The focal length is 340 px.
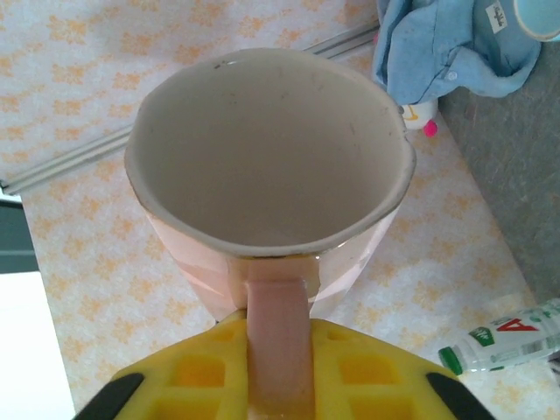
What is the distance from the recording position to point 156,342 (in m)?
0.712

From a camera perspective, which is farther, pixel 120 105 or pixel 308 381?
pixel 120 105

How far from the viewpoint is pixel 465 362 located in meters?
0.490

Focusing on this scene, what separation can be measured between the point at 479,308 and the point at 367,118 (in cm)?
67.3

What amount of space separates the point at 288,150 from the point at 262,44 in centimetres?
59.9

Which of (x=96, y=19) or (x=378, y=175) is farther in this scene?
(x=96, y=19)

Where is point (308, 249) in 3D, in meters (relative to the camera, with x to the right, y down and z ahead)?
(0.006, 0.010, 0.077)

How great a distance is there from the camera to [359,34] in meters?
0.725

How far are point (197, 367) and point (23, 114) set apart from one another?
728 millimetres

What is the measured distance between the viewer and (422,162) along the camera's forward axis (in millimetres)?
698

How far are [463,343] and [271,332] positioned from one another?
1.765 ft

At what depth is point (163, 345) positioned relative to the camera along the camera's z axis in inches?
27.95

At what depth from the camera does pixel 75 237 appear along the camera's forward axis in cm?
76.2

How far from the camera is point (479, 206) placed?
2.195ft

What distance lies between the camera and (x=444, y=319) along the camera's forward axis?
653 millimetres

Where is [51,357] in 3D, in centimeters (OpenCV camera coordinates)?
(-57.7, 37.3, 84.2)

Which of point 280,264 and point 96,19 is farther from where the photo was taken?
point 96,19
